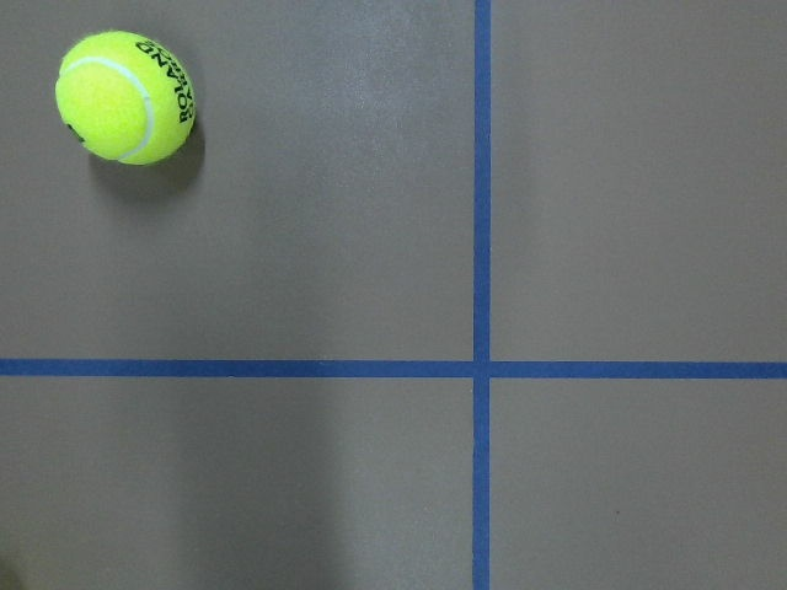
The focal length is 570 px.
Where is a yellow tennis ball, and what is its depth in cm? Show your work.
Position in the image: (124, 92)
Edges: (110, 158), (141, 35)
Apparent span = √((141 − 110)² + (158 − 35)²) = 127 px
Actual span ≈ 6.5 cm
Distance = focal length × actual span ÷ apparent span = 570 × 6.5 ÷ 127 = 29.2 cm
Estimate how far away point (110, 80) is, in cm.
28.0
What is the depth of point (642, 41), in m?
0.355
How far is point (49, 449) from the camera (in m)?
0.332
